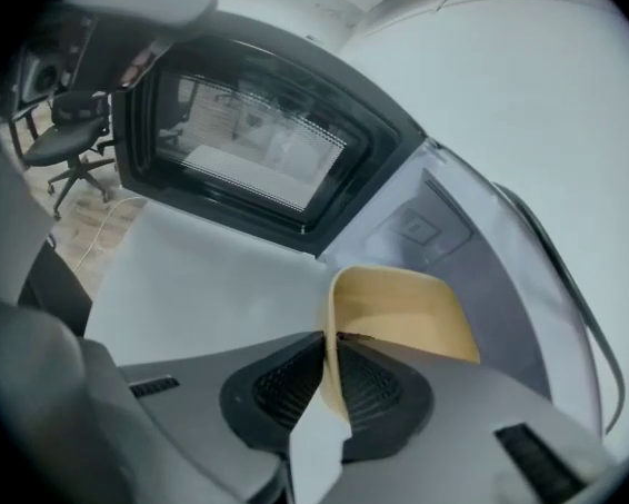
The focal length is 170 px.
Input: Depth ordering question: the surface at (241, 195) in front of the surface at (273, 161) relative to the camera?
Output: No
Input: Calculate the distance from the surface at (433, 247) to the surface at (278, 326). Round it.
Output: About 36cm
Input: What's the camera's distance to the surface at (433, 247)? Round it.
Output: About 33cm
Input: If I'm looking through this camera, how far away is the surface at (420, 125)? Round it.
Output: About 13cm
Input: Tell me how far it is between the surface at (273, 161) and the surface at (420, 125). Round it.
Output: About 17cm
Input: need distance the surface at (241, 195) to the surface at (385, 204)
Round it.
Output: About 20cm
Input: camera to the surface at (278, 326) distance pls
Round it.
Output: About 22cm
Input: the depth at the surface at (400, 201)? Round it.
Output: About 20cm
